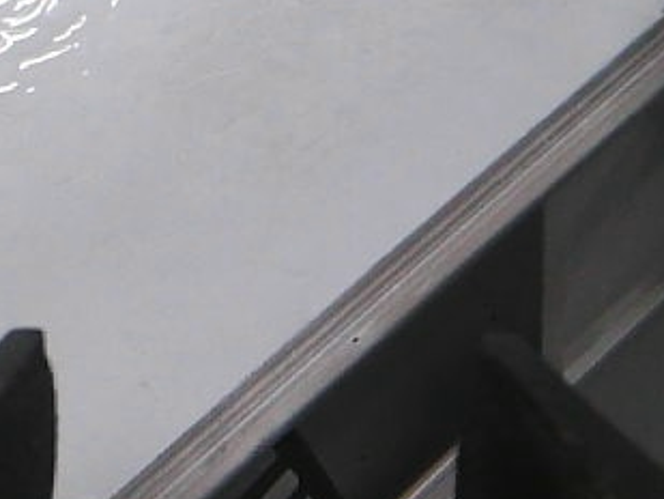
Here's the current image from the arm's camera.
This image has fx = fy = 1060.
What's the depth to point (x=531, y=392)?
10.0 centimetres
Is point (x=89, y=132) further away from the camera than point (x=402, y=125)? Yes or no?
No
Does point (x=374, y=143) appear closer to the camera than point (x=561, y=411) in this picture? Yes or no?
No
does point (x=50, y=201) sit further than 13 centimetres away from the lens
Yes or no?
Yes
